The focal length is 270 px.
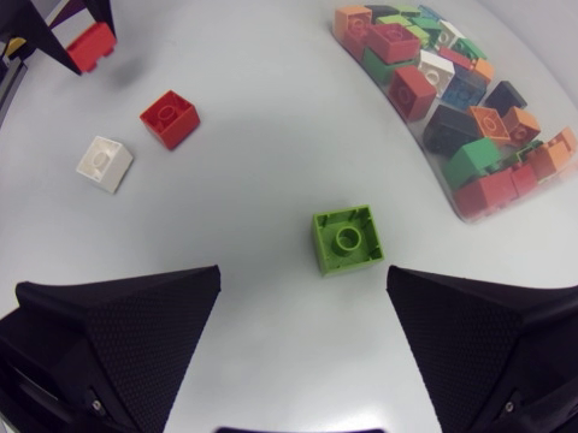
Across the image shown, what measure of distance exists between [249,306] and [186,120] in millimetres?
128

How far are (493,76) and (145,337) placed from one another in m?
0.168

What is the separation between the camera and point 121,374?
0.049 m

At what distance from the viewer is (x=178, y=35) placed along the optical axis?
0.238 meters

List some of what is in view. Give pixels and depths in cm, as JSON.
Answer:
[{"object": "loose red brick", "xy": [169, 118], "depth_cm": 16.9}, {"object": "green brick", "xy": [347, 241], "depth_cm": 15.1}]

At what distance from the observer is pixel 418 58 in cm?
13.6

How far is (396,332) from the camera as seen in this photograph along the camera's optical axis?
0.142 meters

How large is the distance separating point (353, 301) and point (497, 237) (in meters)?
0.122

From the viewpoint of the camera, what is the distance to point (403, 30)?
0.440 ft

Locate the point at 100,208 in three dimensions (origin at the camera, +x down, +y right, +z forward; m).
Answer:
(-0.004, -0.140, 0.168)

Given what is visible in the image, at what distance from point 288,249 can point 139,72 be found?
229mm

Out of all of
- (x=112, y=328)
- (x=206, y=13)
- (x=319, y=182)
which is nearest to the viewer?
(x=112, y=328)

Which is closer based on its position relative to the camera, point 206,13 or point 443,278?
point 443,278

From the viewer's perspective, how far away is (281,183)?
17.4cm

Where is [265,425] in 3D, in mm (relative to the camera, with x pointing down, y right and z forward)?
(120, -16, 123)

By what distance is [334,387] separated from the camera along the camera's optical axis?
0.131m

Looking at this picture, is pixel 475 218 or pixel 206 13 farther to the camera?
pixel 206 13

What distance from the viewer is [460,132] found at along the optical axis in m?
0.131
